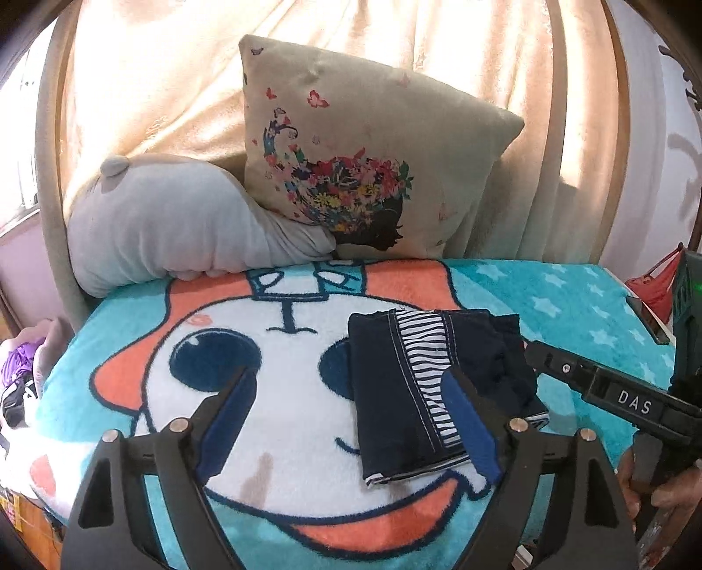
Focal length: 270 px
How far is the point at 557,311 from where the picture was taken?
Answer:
33.1 centimeters
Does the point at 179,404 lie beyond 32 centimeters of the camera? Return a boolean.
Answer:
false
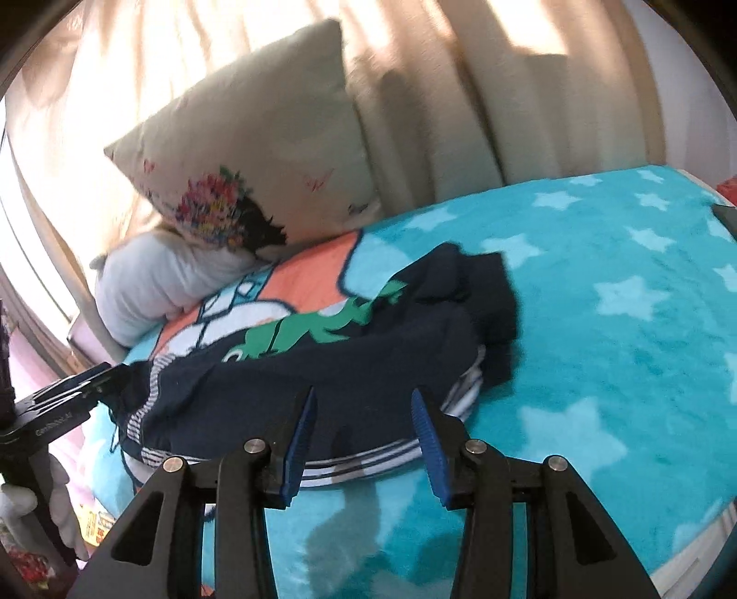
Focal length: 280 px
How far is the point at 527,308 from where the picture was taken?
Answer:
16.8 centimeters
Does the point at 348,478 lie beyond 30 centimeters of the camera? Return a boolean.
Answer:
false
